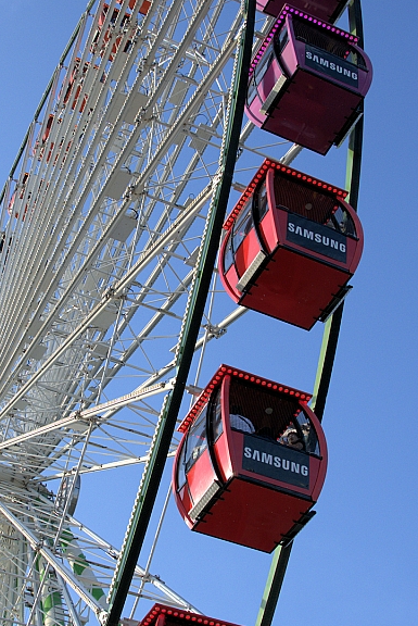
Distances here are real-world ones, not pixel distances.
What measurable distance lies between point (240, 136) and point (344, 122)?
227cm

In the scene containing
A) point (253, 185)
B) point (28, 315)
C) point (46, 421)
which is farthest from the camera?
point (46, 421)

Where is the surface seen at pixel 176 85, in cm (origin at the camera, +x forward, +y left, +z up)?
(1453, 44, 306)

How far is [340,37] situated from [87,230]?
4.10m

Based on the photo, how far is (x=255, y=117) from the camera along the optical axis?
13.5m

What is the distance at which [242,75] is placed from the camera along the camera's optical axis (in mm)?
11439

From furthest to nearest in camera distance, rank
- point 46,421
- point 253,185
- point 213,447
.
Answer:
point 46,421 → point 253,185 → point 213,447

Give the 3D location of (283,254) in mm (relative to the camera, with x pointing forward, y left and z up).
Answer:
(11831, -817, 634)

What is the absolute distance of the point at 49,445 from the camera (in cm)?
1574

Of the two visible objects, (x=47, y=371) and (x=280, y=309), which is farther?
(x=47, y=371)

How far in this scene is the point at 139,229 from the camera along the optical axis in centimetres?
1405

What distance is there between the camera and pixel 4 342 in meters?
15.8

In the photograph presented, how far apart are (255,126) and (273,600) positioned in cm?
574

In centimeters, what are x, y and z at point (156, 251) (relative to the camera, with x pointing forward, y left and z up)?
(1302, 63, 74)

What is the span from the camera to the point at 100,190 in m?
14.2

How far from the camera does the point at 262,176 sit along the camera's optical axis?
41.2ft

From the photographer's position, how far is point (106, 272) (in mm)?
14816

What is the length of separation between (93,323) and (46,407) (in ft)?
9.66

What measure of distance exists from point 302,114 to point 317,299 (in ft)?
8.68

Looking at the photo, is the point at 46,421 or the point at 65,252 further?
the point at 46,421

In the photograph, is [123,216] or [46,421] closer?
[123,216]

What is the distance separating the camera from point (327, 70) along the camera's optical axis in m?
13.4

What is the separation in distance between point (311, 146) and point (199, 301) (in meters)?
4.42
